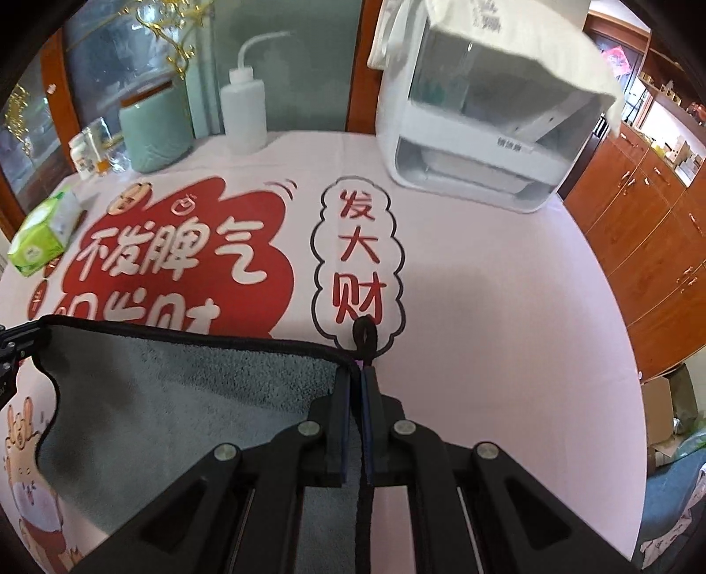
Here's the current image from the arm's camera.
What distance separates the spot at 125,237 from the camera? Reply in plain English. Relative to the camera, the spot at 125,237 sits at a depth of 23.0 cm.
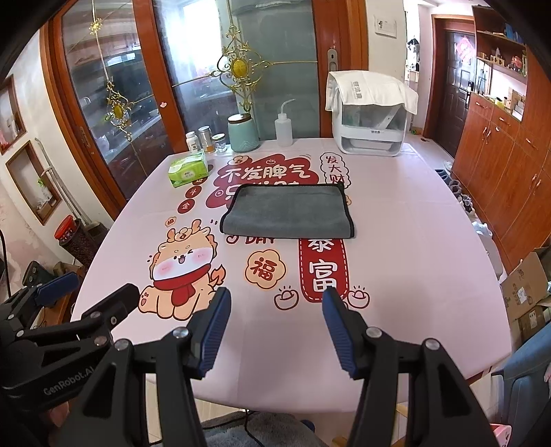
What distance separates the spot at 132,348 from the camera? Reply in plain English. Relative to the camera, the spot at 132,348 sits at a depth of 6.6 cm.
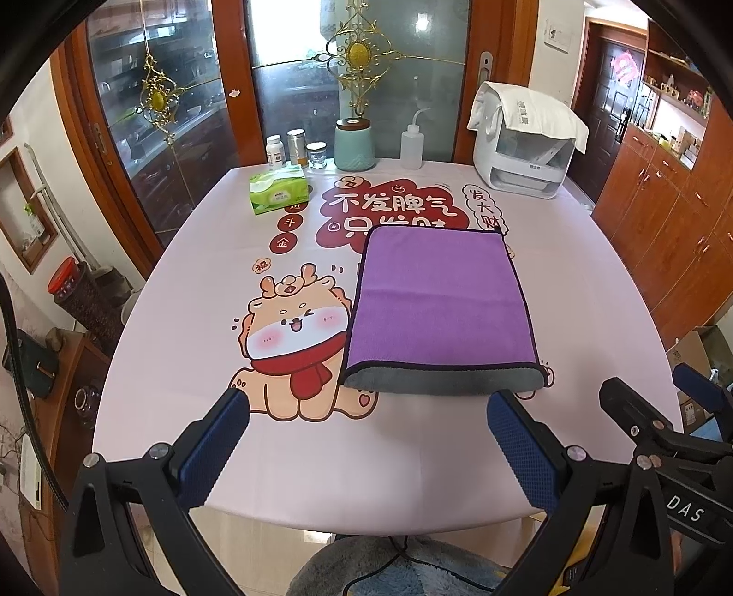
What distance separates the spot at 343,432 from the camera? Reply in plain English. Relative to the camera, the spot at 343,432 sits at a depth of 32.1 cm.
